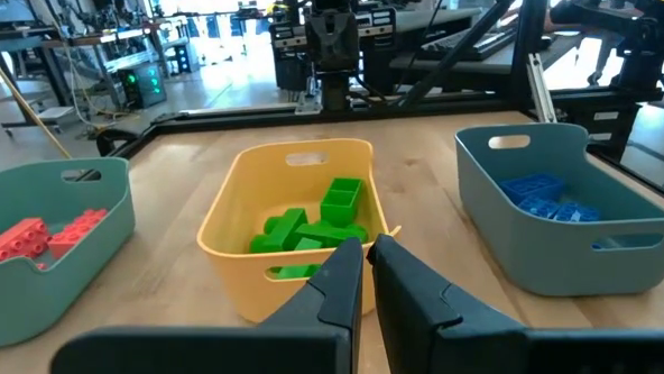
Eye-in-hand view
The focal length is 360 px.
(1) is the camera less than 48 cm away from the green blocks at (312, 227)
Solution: yes
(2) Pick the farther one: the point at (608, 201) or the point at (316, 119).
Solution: The more distant is the point at (316, 119).
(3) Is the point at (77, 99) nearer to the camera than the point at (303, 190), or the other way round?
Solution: The point at (303, 190), it seems.
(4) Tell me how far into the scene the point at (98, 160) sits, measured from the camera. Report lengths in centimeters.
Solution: The camera is 40.4 cm from the point at (98, 160).
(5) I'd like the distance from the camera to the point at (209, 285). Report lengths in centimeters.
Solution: The camera is 32.4 cm from the point at (209, 285).
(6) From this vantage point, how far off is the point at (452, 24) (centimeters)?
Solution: The depth is 111.4 cm.
